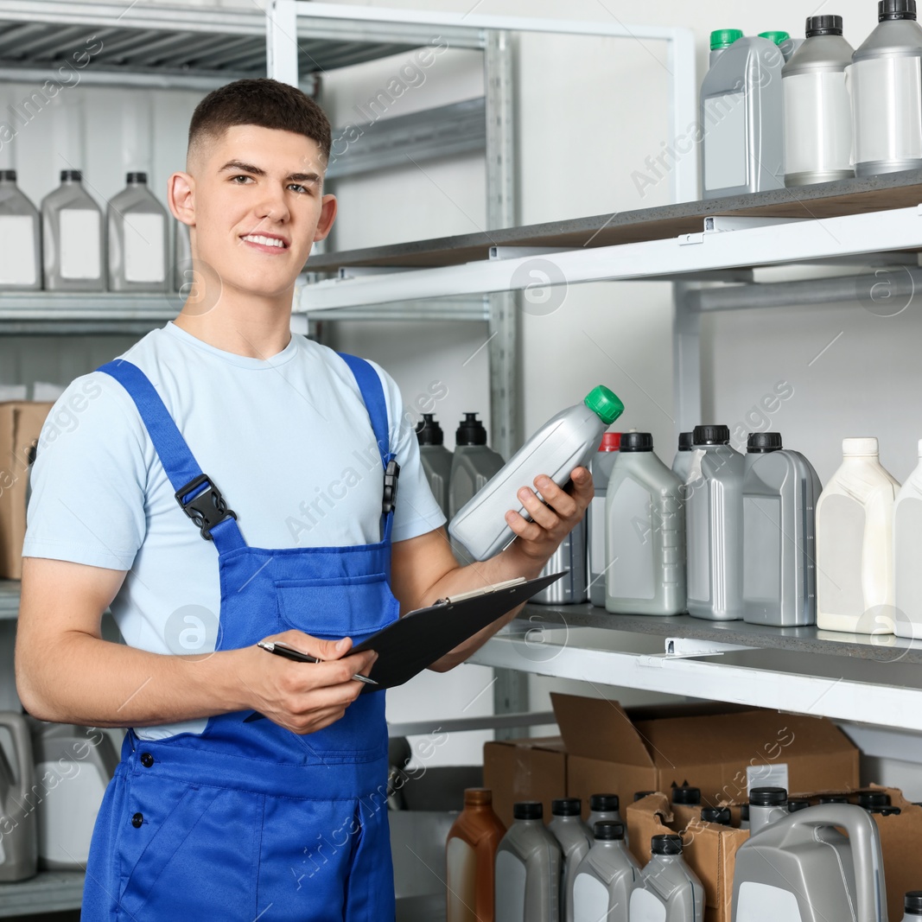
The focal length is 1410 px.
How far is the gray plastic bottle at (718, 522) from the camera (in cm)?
180.7
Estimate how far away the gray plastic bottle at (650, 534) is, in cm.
192.4
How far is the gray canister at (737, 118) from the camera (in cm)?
191.3
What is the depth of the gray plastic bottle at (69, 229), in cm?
282.8
